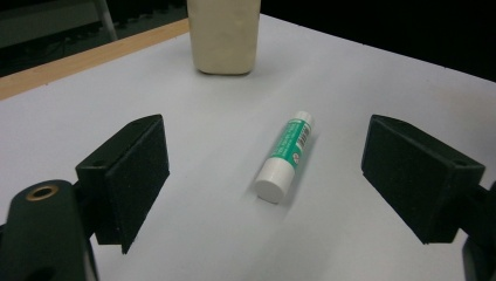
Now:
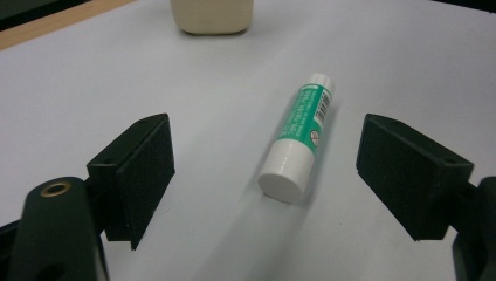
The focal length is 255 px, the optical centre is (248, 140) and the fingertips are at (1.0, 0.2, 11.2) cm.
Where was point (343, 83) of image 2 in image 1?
[322, 119]
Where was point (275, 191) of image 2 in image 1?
[266, 194]
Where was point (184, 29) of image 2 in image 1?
[200, 69]
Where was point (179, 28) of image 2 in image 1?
[196, 68]
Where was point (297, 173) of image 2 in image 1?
[282, 182]
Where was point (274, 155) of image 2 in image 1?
[266, 167]
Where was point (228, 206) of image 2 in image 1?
[231, 204]
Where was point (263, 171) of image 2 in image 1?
[258, 179]
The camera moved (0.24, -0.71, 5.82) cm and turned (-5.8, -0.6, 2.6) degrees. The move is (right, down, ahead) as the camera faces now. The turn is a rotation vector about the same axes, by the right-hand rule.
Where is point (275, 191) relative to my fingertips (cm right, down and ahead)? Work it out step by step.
Same point in image 1: (266, 194)
Lens distortion: small
With the camera's turn undone = (266, 194) rotated by (5.8, 0.6, -2.6) degrees = (270, 167)
Parallax in y = 167 - 191 = -24 px
Pixels from centre = 167 - 140 = 27 px
Depth = (focal length · move down - pixels from centre · move ahead) / parallax = (255 · (-0.71) - 27 · 5.82) / (-24) = (-181.05 - 157.14) / (-24) = -338.19 / (-24) = 14.1 cm
Right of the camera = (x - centre x) · depth / focal length = (275 - 248) · 14.1 / 255 = 1.5 cm
Down from the camera = (y - centre y) · depth / focal length = (191 - 140) · 14.1 / 255 = 2.8 cm
From the fingertips = (right, down, depth) - fingertips = (1.5, 2.8, 14.1) - (1.0, 0.2, 11.2) = (0.5, 2.6, 2.9) cm
Would the fingertips close on that exact spot? no
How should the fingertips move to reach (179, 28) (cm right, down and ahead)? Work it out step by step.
Same point in image 1: (196, 68)
Lens distortion: small
With the camera's turn undone = (196, 68) rotated by (5.8, 0.6, -2.6) degrees = (193, 42)
Parallax in x = 193 - 179 = 14 px
Pixels from centre = 193 - 248 = -55 px
Depth = (focal length · move right - pixels from centre · move ahead) / parallax = (255 · 0.24 - (-55) · 5.82) / 14 = (61.2 - (-320.1)) / 14 = 381.3 / 14 = 27.2 cm
Right of the camera = (x - centre x) · depth / focal length = (179 - 248) · 27.2 / 255 = -7.4 cm
Down from the camera = (y - centre y) · depth / focal length = (28 - 140) · 27.2 / 255 = -11.9 cm
From the fingertips = (right, down, depth) - fingertips = (-7.4, -11.9, 27.2) - (1.0, 0.2, 11.2) = (-8.4, -12.1, 16.0) cm
Would the fingertips close on that exact spot? no
